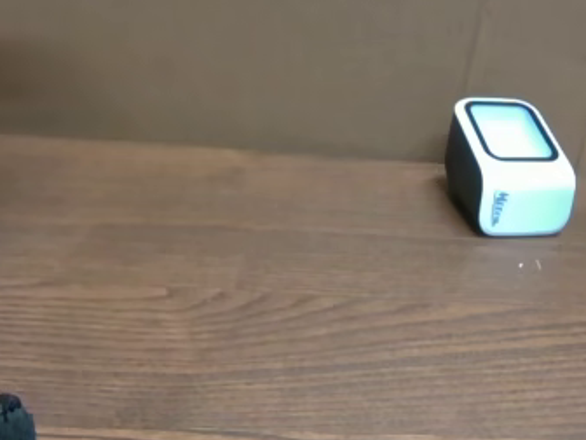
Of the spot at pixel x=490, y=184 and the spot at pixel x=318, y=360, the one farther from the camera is the spot at pixel x=490, y=184.
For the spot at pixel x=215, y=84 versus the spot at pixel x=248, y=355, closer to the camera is the spot at pixel x=248, y=355.
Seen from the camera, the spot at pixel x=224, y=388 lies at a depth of thirty-three centimetres.
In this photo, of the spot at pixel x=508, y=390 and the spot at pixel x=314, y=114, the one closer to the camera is the spot at pixel x=508, y=390.
